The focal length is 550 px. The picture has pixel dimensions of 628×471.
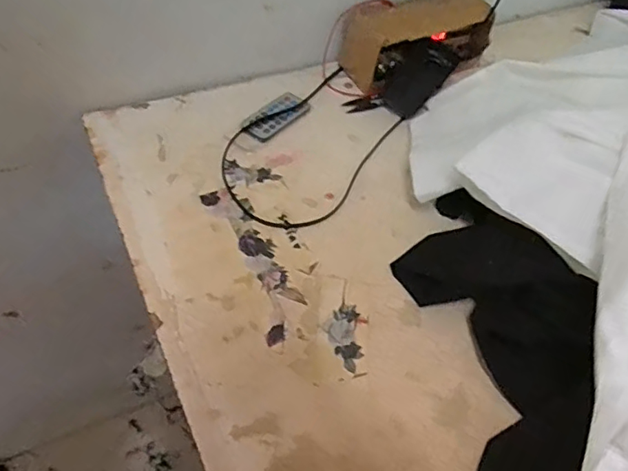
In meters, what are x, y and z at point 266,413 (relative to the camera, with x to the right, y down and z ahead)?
(-0.036, 0.136, 0.418)

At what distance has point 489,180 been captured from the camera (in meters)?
0.466

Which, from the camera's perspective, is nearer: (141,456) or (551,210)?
(551,210)

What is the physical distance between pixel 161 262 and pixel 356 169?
0.224 m

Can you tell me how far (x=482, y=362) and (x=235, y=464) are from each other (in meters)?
0.214

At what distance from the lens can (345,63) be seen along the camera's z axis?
26.36 inches

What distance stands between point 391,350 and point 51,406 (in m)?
0.871

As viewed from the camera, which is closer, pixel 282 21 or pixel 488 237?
pixel 488 237

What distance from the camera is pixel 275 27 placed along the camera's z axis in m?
0.633

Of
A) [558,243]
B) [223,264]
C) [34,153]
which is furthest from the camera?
[34,153]

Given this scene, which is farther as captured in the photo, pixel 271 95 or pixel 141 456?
pixel 141 456

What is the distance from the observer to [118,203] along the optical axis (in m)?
0.523

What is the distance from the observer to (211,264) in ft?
1.625

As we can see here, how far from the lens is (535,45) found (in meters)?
0.761

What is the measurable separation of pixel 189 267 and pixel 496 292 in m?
0.273

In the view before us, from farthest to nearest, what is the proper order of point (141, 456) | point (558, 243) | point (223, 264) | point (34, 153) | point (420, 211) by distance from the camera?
point (141, 456)
point (34, 153)
point (420, 211)
point (223, 264)
point (558, 243)

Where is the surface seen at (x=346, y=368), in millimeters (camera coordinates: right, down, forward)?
(27, 108, 447)

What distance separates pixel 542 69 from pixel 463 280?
0.291 meters

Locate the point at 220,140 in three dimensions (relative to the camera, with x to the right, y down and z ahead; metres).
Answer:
(-0.101, -0.103, 0.588)

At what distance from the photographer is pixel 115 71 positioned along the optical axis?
583 mm

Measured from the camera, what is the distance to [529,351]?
0.450 meters

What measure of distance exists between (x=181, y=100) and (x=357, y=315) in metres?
0.333

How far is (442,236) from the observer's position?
20.62 inches
